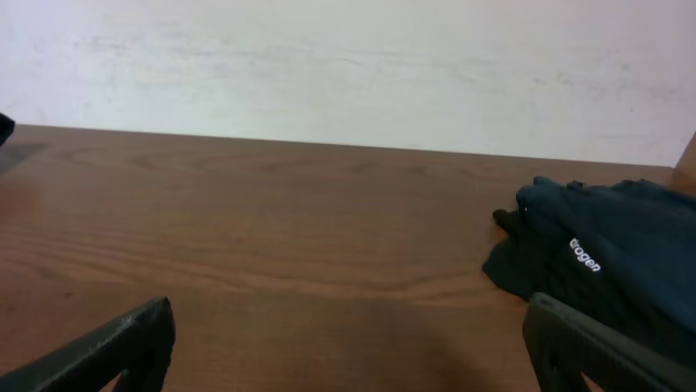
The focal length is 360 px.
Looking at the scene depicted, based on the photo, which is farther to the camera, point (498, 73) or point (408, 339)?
point (498, 73)

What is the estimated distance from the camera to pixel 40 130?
0.601 meters

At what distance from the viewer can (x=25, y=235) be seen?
36.6 centimetres

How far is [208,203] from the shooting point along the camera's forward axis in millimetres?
439

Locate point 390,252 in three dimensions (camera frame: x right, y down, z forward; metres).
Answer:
(0.045, 0.059, 0.380)

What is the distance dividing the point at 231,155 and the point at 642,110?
650 mm

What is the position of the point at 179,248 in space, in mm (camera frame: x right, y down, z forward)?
(-173, 54, 364)

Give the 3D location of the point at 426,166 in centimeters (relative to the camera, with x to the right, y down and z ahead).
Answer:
(12.4, -4.7, 56.2)

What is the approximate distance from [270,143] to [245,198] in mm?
176

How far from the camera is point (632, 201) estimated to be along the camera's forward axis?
1.294 ft

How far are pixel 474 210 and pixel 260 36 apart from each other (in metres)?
0.393

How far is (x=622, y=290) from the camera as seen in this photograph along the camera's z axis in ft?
0.958

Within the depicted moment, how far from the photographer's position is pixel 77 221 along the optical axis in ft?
1.290

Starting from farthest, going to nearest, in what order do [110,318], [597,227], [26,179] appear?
1. [26,179]
2. [597,227]
3. [110,318]

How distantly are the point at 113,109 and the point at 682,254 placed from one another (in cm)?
78.2

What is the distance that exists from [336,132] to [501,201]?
277mm

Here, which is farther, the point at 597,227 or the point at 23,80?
the point at 23,80

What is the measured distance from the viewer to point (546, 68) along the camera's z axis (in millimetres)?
531

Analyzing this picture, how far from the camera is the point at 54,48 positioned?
55.4 cm

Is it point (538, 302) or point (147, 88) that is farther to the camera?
point (147, 88)

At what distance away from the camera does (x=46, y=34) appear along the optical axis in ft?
1.784

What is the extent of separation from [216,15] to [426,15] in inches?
11.91

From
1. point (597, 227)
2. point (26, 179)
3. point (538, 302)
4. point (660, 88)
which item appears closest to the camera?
point (538, 302)
